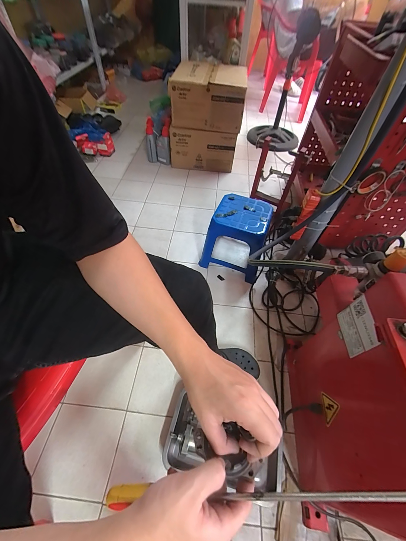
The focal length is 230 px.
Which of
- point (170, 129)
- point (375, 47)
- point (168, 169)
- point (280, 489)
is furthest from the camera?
point (168, 169)

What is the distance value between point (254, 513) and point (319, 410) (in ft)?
1.037

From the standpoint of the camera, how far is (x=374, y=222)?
0.973 metres

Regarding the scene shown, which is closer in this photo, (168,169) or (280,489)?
(280,489)

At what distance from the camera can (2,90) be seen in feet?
0.545

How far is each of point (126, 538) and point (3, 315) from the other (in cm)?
29.7

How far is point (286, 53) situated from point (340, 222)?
164.5 centimetres

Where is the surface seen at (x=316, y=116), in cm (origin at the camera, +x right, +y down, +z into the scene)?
(64.3, -87.1, 128.1)

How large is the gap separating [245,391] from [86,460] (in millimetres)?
673

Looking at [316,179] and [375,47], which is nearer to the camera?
[375,47]

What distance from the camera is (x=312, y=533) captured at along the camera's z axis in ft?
1.846

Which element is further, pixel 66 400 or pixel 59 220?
pixel 66 400

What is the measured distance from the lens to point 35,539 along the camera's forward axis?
189 millimetres

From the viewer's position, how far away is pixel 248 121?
2.193m

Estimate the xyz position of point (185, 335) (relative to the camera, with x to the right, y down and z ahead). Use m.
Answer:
(-0.023, 0.082, 0.288)

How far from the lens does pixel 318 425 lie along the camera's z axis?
72.0cm

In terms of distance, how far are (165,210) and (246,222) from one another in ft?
1.946

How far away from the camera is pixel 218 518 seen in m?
0.204

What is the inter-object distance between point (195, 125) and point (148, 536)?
1609 millimetres

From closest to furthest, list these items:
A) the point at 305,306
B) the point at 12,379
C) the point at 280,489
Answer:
the point at 12,379, the point at 280,489, the point at 305,306

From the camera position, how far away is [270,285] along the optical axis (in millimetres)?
1004

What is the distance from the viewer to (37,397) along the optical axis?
379mm

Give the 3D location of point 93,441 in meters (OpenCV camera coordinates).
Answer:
(-0.317, 0.496, 0.659)
